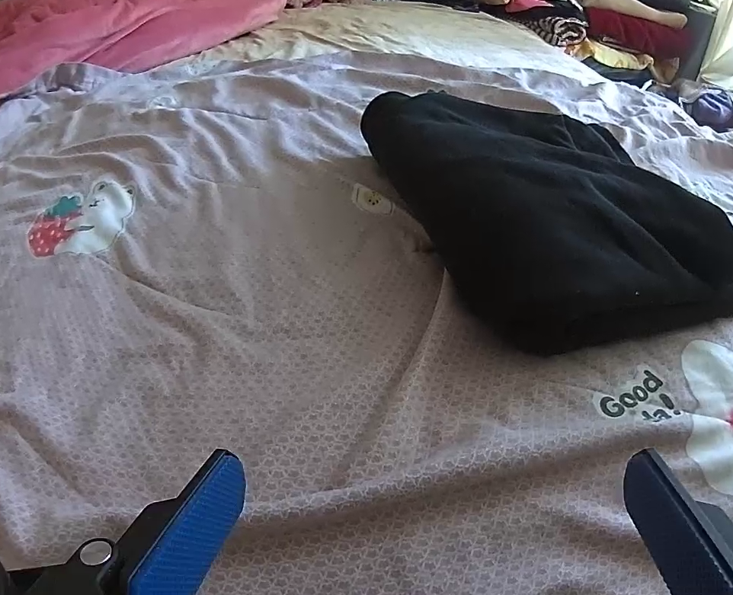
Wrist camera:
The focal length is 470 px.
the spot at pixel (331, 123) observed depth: 0.419 metres
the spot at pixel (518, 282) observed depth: 0.196 metres
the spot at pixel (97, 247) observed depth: 0.268 metres
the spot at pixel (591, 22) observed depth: 1.406 metres
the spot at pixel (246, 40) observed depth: 0.865 metres
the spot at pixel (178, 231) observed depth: 0.285 metres
